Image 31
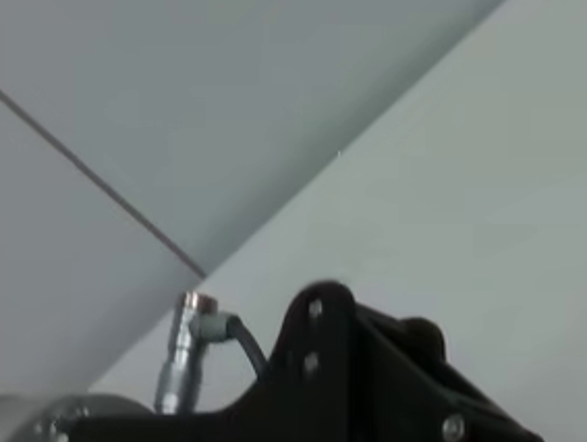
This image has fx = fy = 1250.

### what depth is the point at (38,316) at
708 mm

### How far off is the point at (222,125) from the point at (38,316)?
146 mm

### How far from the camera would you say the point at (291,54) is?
687 mm

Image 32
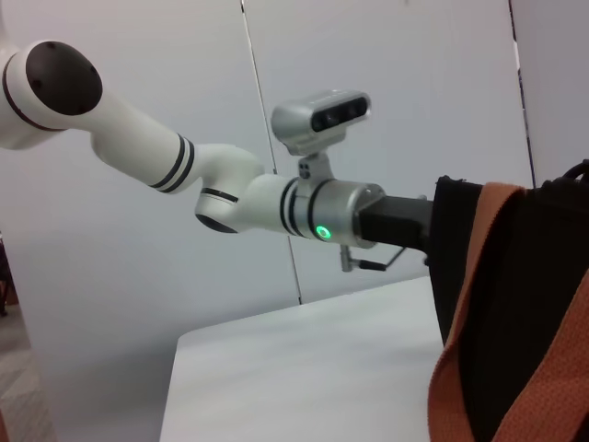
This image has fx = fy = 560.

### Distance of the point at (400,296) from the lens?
783 mm

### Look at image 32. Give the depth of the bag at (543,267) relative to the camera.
283 mm

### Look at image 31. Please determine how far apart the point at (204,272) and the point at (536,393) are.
277 mm

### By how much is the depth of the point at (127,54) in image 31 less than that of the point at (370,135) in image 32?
180 mm

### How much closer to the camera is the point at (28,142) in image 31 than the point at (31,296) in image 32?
135 mm

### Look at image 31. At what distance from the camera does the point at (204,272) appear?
730 mm

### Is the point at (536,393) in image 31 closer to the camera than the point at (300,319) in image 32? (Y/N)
Y

